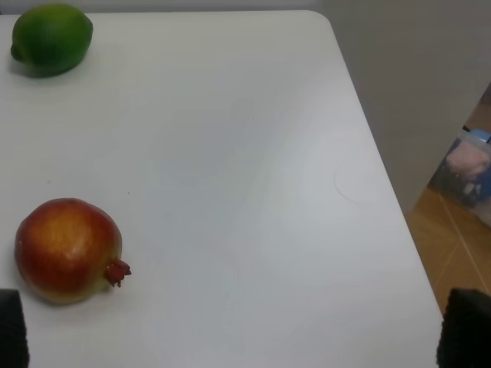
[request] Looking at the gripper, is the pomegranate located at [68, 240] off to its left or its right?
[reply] left
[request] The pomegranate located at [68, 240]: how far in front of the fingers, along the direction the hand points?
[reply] approx. 20.5cm
